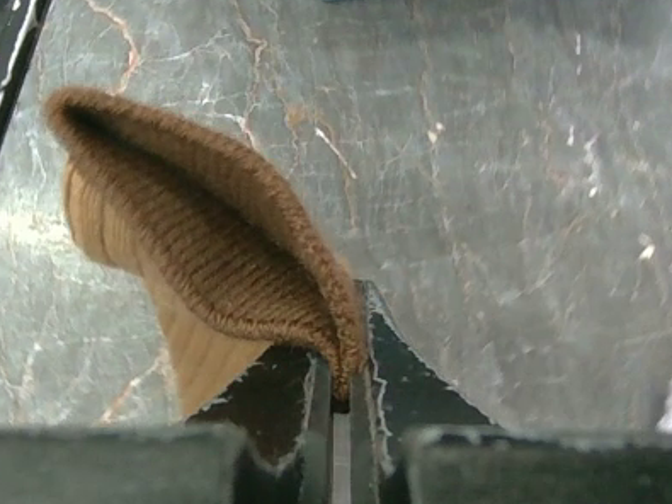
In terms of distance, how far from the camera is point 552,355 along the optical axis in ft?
1.179

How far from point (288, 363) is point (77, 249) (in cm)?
26.7

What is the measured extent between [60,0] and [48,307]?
0.536 feet

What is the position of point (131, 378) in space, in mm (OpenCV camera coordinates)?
(-89, 55, 328)

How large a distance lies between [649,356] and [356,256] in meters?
0.155

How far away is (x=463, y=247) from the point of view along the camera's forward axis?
0.370 metres

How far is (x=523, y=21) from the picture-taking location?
41.8 cm

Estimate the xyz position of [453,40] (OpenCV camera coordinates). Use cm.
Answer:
(6.6, -11.9, 40.7)

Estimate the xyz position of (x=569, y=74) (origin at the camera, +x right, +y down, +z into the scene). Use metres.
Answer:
(0.133, -0.102, 0.411)

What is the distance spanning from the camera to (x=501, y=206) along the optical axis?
1.245ft

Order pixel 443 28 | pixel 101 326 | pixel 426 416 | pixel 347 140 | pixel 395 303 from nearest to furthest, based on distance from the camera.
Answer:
pixel 426 416, pixel 101 326, pixel 395 303, pixel 347 140, pixel 443 28

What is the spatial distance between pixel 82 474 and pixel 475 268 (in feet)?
1.126

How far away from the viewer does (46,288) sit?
1.096 ft

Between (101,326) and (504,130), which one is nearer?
(101,326)

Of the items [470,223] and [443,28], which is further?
[443,28]

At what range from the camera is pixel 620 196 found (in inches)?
15.43

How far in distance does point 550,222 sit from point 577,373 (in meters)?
0.078

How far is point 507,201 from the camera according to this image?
0.381m

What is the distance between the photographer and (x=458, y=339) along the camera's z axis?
355mm

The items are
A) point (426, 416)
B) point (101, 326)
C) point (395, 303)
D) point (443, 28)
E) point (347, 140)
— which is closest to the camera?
point (426, 416)

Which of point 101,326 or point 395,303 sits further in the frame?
point 395,303

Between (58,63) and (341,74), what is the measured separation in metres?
0.144

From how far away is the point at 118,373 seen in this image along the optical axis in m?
0.327
